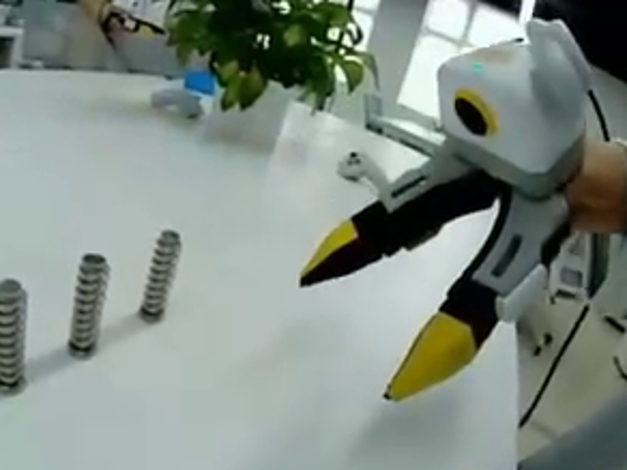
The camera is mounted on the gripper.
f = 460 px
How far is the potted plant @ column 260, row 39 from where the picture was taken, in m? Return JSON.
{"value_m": 0.713}

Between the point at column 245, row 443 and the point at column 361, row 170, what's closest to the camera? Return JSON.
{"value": "point at column 245, row 443"}

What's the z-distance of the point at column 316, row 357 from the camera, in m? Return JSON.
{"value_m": 0.295}

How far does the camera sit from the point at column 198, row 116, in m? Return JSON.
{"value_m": 0.911}

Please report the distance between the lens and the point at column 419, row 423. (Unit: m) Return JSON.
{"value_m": 0.271}

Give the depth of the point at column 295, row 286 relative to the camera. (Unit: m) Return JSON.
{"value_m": 0.377}

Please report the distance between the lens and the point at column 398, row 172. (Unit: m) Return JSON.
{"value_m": 1.152}

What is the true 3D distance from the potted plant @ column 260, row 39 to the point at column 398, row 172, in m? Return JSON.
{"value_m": 0.556}

